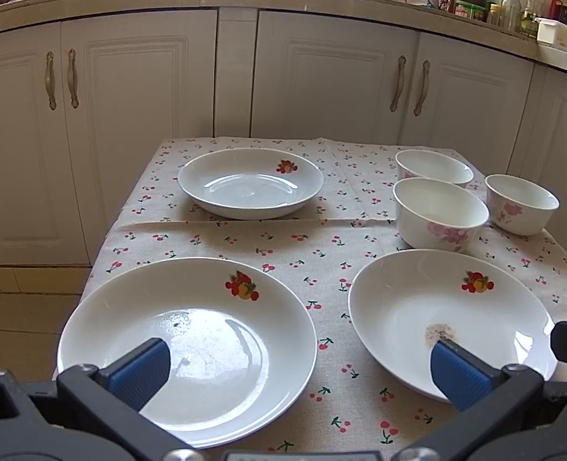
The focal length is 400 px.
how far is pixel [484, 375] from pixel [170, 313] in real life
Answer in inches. 10.4 in
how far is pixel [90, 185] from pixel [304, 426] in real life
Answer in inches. 35.8 in
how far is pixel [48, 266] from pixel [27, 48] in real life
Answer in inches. 24.7 in
